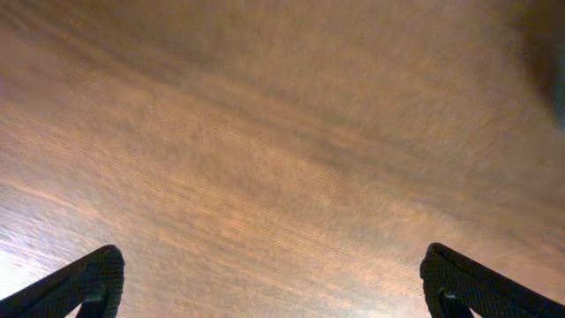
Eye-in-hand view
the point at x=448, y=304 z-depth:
0.071 m
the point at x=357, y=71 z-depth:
0.239 m
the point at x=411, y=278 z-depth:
0.089 m
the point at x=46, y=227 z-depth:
0.196 m
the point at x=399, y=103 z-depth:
0.242 m
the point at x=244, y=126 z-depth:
0.221 m
